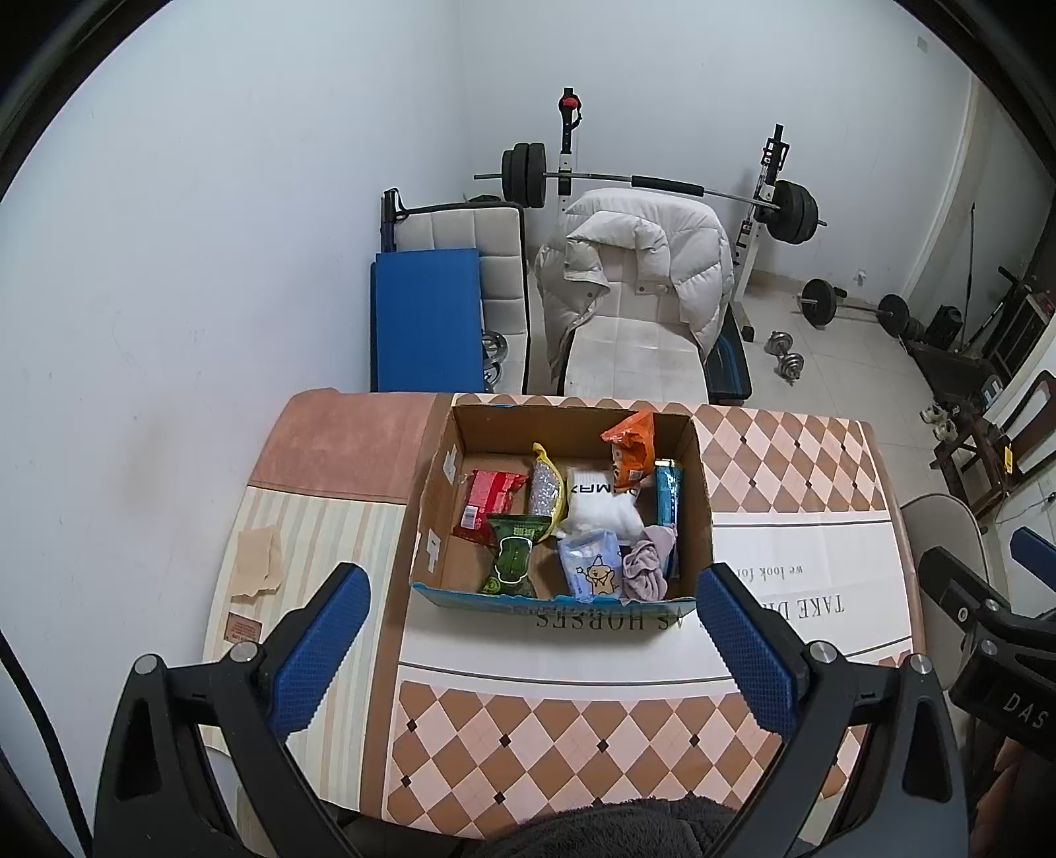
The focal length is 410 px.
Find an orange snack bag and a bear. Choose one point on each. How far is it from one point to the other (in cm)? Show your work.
Orange snack bag: at (630, 446), depth ≈ 52.3 cm
Bear: at (594, 572), depth ≈ 48.2 cm
Offset across the image ≈ 16.5 cm
Depth offset = 52.3 - 48.2 = 4.1 cm
Straight-line distance = √(offset across the image² + depth offset²) = √(16.5² + 4.1²) = 17.0 cm
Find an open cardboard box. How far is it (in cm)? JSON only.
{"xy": [701, 503], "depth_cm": 48.0}
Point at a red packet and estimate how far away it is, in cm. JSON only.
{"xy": [488, 497], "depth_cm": 56.2}
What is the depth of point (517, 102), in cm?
146.5
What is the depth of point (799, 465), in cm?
61.9
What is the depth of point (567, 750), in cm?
40.5
